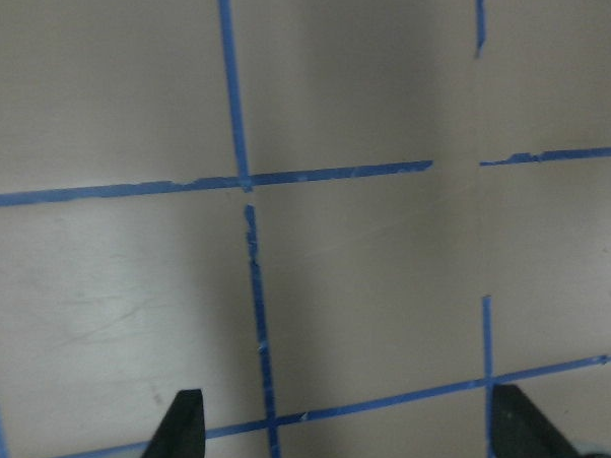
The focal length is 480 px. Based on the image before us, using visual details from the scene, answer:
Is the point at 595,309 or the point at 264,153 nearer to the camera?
the point at 264,153

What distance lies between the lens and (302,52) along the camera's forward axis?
16.28 inches

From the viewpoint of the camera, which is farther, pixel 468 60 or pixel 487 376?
pixel 487 376

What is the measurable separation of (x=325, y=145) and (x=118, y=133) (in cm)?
17.8

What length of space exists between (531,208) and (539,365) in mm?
187

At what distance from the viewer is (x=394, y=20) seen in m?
0.425

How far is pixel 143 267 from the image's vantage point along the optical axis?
0.422m

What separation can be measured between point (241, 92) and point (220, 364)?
0.252m

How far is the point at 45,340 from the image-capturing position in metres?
0.417

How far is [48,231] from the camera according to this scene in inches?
15.70

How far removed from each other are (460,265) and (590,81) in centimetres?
23.1

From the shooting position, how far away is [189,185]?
41.6cm

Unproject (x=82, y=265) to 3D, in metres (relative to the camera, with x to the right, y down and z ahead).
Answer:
(-0.191, 0.031, 0.411)

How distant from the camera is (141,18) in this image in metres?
0.380

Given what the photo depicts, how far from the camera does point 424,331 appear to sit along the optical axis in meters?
0.500

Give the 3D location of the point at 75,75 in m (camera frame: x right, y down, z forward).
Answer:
(-0.183, -0.122, 0.379)

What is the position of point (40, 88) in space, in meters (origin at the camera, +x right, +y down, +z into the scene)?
(-0.209, -0.110, 0.375)

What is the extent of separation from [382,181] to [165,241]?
208mm

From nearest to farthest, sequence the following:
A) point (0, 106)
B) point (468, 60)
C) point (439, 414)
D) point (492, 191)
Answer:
point (0, 106) → point (468, 60) → point (492, 191) → point (439, 414)

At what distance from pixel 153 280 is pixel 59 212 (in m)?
0.096

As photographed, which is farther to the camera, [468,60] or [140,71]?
[468,60]

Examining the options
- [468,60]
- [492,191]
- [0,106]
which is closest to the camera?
[0,106]

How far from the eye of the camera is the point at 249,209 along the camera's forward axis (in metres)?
0.432
